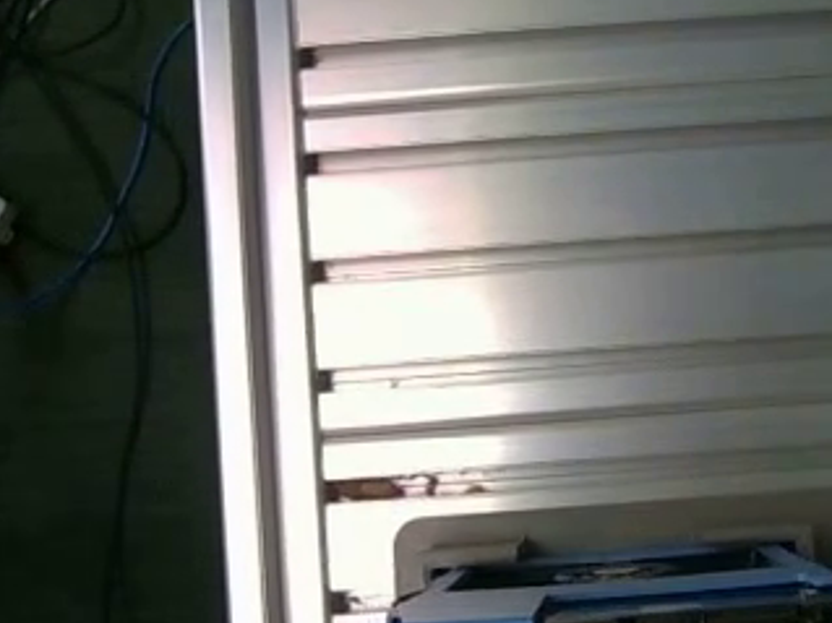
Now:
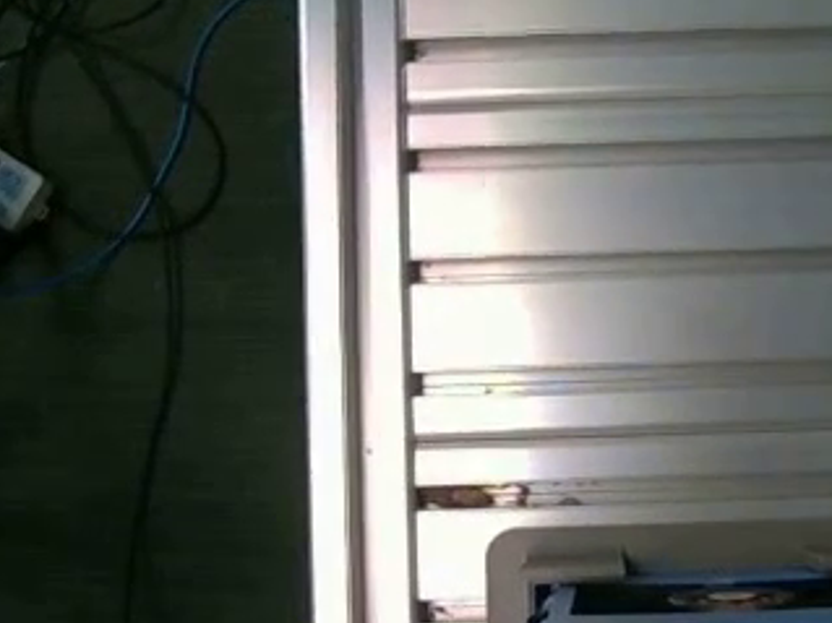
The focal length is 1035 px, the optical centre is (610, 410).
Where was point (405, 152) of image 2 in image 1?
[303, 156]
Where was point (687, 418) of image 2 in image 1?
[586, 403]
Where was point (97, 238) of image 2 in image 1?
[63, 259]
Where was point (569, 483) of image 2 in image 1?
[476, 472]
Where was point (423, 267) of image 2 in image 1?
[326, 267]
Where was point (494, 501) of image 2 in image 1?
[403, 492]
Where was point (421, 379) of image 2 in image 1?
[328, 376]
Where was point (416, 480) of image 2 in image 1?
[325, 475]
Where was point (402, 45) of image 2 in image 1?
[297, 53]
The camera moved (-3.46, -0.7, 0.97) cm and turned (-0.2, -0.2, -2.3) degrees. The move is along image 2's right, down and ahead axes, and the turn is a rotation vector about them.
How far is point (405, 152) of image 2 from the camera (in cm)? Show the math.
In image 1: (303, 156)
Lens distortion: small
Corrected for the turn = (303, 156) rotated by (0.2, 0.2, 2.3) degrees = (317, 140)
Parallax in x = 317 - 405 = -88 px
Pixels from centre = 317 - 610 = -293 px
Depth = (focal length * move right - pixels from centre * move ahead) / parallax = (1035 * (-3.46) - (-293) * 0.97) / (-88) = (-3581.1 - (-284.21)) / (-88) = -3296.89 / (-88) = 37.5 cm
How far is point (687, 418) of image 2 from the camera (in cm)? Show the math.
In image 1: (586, 403)
Lens distortion: small
Corrected for the turn = (586, 403) rotated by (0.2, 0.2, 2.3) degrees = (590, 399)
Parallax in x = 590 - 687 = -97 px
Pixels from centre = 590 - 610 = -20 px
Depth = (focal length * move right - pixels from centre * move ahead) / parallax = (1035 * (-3.46) - (-20) * 0.97) / (-97) = (-3581.1 - (-19.4)) / (-97) = -3561.7 / (-97) = 36.7 cm
